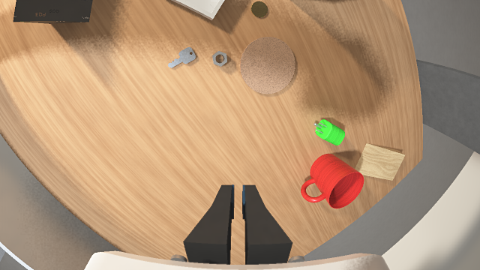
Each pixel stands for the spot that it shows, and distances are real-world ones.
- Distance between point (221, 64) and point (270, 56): 7 centimetres
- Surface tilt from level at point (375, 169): 11°
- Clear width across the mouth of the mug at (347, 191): 8 centimetres
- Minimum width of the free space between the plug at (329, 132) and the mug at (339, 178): 3 centimetres
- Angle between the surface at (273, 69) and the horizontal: 0°
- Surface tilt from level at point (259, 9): 0°
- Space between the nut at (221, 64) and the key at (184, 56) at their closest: 2 centimetres
